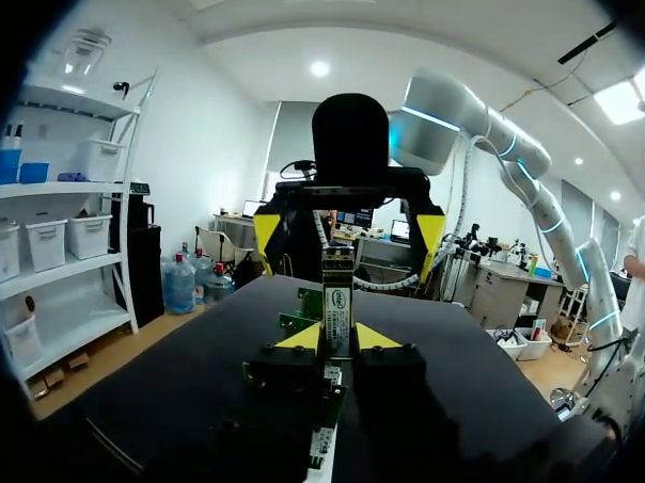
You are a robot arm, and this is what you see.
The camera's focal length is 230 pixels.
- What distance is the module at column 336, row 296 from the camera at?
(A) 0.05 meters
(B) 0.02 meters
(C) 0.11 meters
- (C)
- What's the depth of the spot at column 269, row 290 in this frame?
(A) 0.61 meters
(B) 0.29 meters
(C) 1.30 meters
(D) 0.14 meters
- (A)
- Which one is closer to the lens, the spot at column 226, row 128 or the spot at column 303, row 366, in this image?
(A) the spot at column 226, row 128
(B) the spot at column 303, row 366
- (B)
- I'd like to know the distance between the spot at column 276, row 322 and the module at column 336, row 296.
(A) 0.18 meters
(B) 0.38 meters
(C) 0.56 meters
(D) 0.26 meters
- (B)
